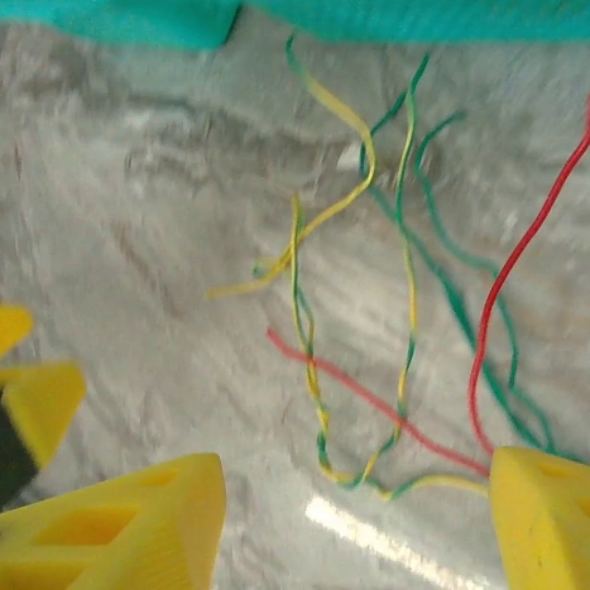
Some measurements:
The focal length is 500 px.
In the wrist view, the vertical jog that puts the tool tip in line with the teal basket at pixel 138,14 is 3.8 inches up.
The teal basket at pixel 138,14 sits 11.8 inches from the camera.
The side offset from the fingertips to the teal basket at pixel 138,14 works out to 5.2 inches left.
